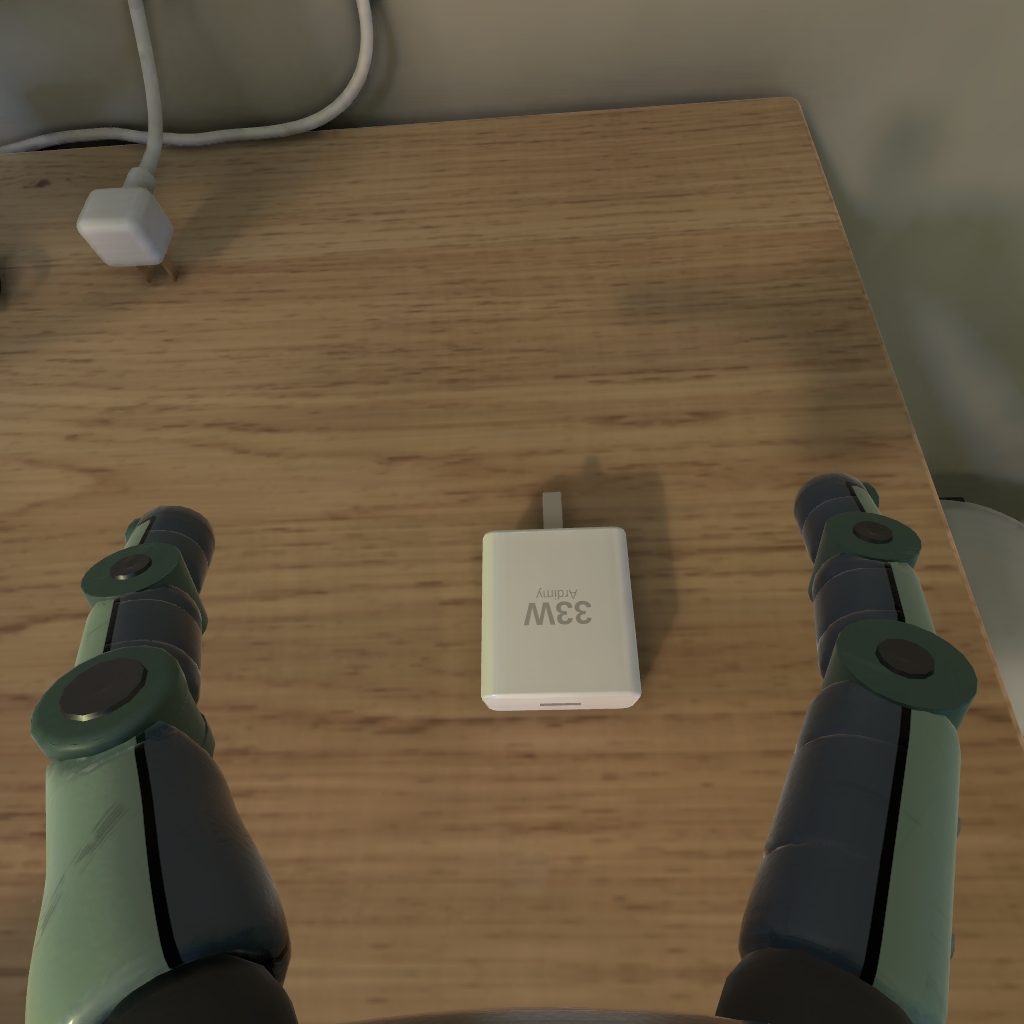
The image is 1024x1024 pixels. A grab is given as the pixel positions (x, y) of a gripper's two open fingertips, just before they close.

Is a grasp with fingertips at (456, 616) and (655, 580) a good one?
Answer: Yes

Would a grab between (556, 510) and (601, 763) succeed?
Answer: Yes

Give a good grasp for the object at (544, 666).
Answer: [[456, 627], [661, 623]]

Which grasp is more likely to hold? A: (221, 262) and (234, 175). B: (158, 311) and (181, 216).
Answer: B

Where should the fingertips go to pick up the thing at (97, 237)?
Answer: [[101, 265], [204, 260]]

